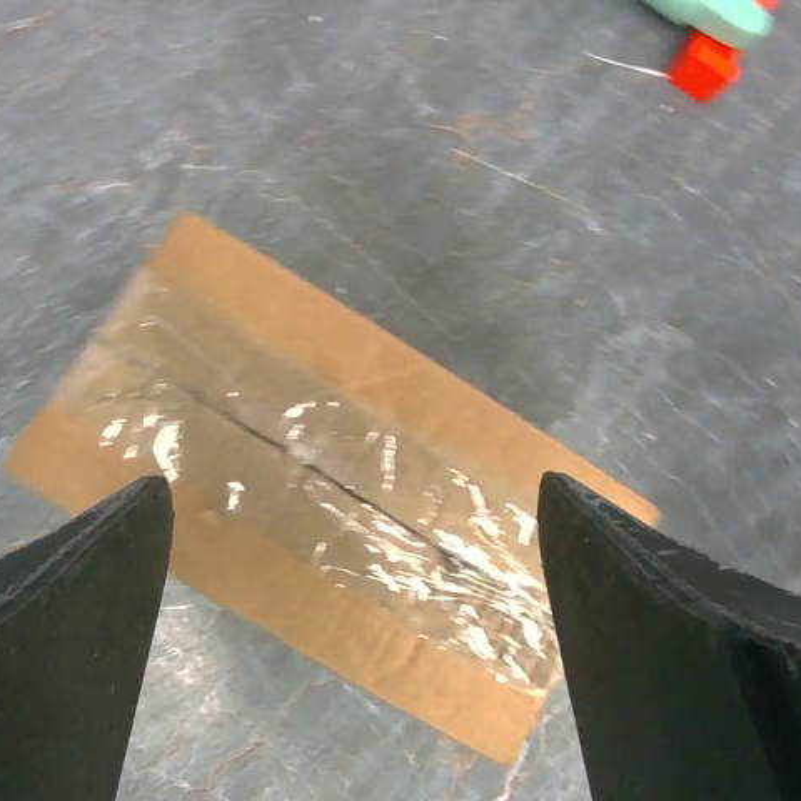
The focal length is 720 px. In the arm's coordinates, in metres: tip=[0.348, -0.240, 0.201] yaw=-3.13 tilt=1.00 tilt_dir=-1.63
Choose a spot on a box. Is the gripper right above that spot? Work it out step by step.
Box: pixel (352, 471)
Spot straight below the gripper: (329, 490)
Offset right in the image ≈ 0.006 m
Offset up in the image ≈ 0.005 m
Image right, in the arm's axes = (cos(yaw), sin(yaw)) = (cos(-3.13), sin(-3.13)) = (-1.000, -0.012)
Image up, in the arm's axes = (-sin(yaw), cos(yaw)) = (0.012, -1.000)
Move = offset right * image right + offset up * image up = 0.006 * (-1.000, -0.012) + 0.005 * (0.012, -1.000) = (-0.006, -0.005) m
Target = tip + move = (0.348, -0.240) + (-0.006, -0.005) = (0.342, -0.245) m
Length of the move = sqrt((-0.006)^2 + (-0.005)^2) = 0.008 m
Lined up (within 0.02 m)? 0.008 < 0.02, so yes
